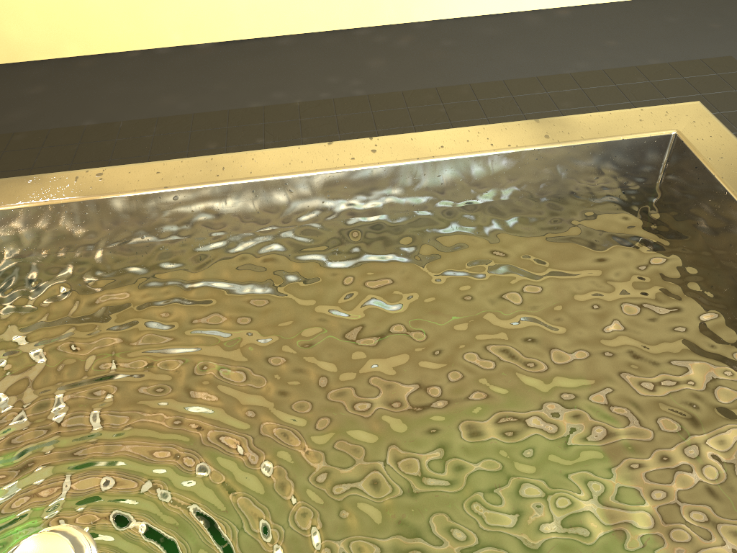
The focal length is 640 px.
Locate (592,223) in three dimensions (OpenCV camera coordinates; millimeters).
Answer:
(410, -79, 1168)

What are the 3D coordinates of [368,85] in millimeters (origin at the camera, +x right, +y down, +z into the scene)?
(-2, -832, 2929)

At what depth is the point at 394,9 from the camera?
336 cm

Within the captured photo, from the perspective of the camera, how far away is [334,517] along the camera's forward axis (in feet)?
2.59

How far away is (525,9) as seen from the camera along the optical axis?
3445 mm

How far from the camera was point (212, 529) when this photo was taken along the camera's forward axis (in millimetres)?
785

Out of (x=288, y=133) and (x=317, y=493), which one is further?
(x=288, y=133)

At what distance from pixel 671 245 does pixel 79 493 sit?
100 cm

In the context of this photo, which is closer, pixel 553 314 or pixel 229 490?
pixel 229 490

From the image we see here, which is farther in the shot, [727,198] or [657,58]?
[657,58]

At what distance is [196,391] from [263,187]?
0.39 m

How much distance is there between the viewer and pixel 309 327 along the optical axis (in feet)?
3.34

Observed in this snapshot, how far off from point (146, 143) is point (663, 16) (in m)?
2.66

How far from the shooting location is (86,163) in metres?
2.57

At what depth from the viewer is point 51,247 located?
1169mm

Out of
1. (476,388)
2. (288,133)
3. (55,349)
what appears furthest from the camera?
(288,133)

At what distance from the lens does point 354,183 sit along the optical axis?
3.80 feet

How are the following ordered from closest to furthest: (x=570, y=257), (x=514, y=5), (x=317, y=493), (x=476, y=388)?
(x=317, y=493)
(x=476, y=388)
(x=570, y=257)
(x=514, y=5)

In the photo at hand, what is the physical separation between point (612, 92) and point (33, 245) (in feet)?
7.95

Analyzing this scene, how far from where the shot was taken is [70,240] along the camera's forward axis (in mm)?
1165

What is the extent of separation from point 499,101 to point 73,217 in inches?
81.0

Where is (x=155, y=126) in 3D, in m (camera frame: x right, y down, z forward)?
(-0.92, -0.61, 2.76)

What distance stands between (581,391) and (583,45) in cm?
265
